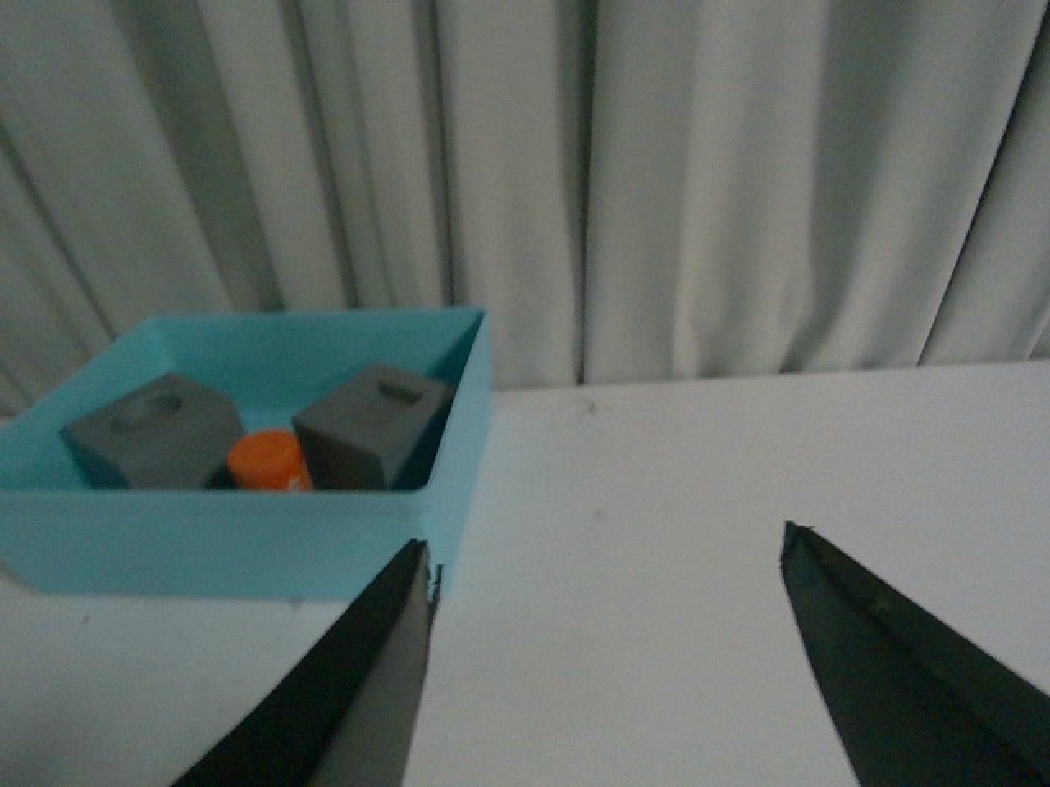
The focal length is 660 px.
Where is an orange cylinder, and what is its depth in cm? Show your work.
Location: (264, 459)
Endpoints: (227, 460), (304, 460)
Size in pixels = 304 - 227 = 77 px
True size: about 5.0 cm
Distance from the camera = focal length * true size / size in pixels = 660 * 5.0 / 77 = 42.9 cm
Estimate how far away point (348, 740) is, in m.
0.068
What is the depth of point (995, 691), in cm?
6.6
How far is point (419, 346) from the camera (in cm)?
57.4
